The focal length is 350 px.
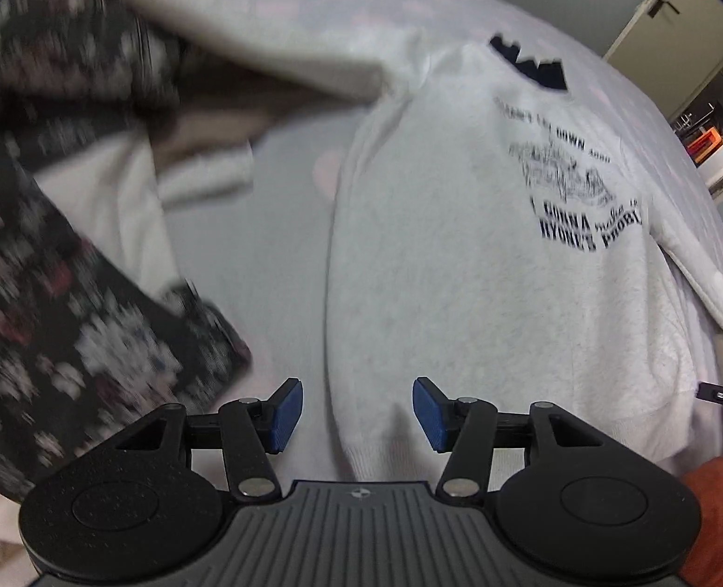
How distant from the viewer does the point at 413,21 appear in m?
0.449

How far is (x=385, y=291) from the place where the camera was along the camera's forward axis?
0.756 ft

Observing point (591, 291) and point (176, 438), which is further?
point (591, 291)

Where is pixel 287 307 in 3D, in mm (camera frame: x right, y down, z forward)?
(-48, 9, 221)

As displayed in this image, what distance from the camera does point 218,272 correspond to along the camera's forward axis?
8.57 inches

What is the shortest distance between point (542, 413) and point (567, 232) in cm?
29.5

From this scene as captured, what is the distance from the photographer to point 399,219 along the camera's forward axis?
26.3cm

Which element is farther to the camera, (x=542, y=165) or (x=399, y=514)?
(x=542, y=165)

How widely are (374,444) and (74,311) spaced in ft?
0.615

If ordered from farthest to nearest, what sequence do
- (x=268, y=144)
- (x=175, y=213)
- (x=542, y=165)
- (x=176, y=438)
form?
1. (x=542, y=165)
2. (x=268, y=144)
3. (x=175, y=213)
4. (x=176, y=438)

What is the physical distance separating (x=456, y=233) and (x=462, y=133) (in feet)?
0.466

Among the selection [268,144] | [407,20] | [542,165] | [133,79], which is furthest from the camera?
[407,20]

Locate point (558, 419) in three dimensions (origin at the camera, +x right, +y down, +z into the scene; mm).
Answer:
(56, 35, 82)

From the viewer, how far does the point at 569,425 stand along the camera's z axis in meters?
0.078

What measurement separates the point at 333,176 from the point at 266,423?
220mm

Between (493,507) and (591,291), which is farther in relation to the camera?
(591,291)

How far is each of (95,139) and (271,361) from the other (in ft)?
0.617

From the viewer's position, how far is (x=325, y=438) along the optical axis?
0.193 m

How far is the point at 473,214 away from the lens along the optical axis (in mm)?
283

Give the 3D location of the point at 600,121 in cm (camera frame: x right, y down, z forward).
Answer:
(45.3, -33.1, 48.3)

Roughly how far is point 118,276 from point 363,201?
18.2 cm

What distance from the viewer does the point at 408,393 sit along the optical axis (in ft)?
0.680

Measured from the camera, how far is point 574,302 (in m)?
0.274
